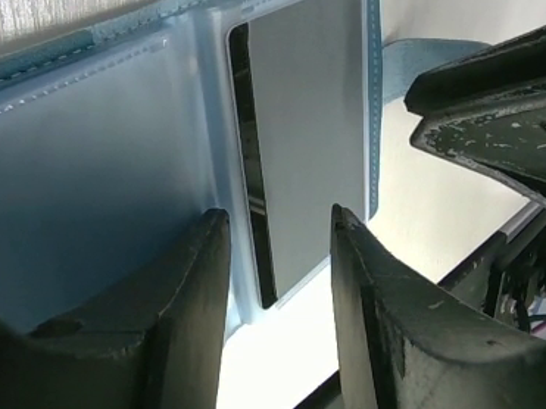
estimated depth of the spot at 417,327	7.5 cm.
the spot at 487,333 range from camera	7.3 cm.
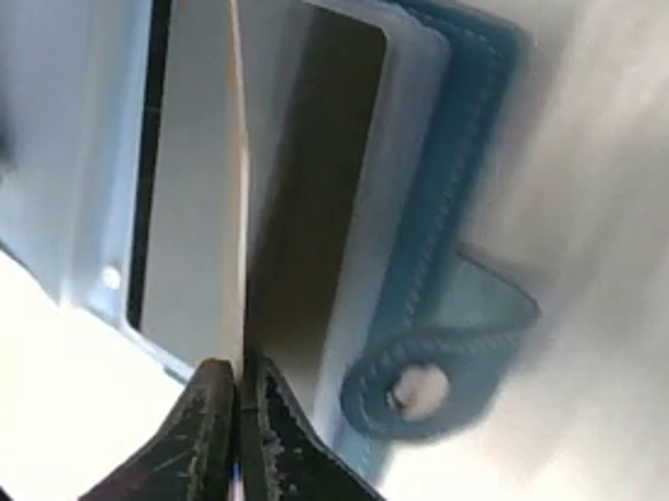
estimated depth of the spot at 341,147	17.2 cm.
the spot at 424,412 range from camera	18.3 cm.
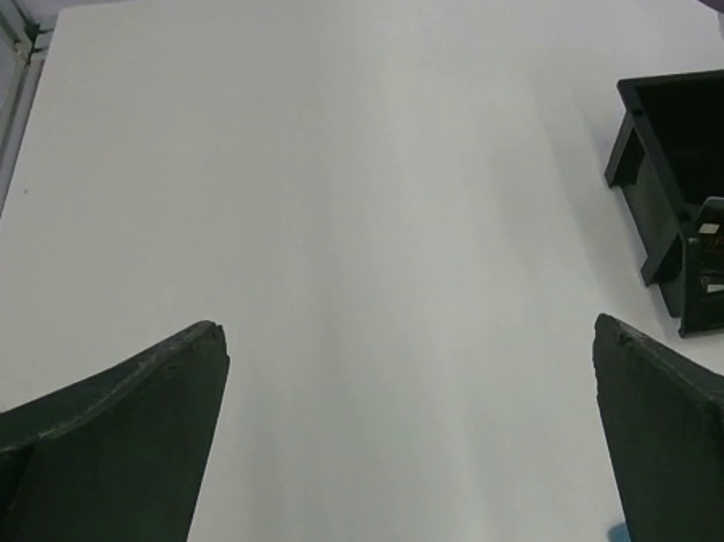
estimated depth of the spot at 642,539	11.4 cm.
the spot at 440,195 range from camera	48.9 cm.
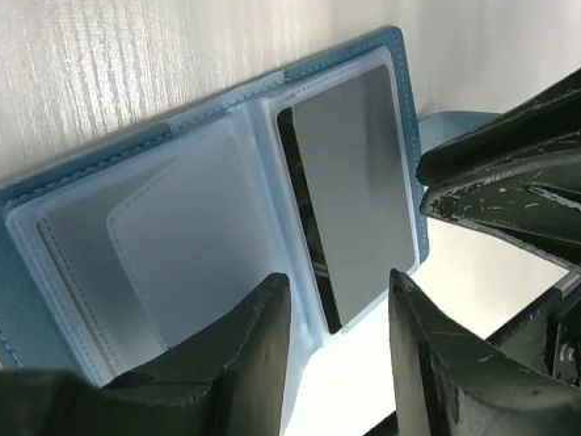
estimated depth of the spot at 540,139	16.4 cm.
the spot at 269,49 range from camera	15.5 cm.
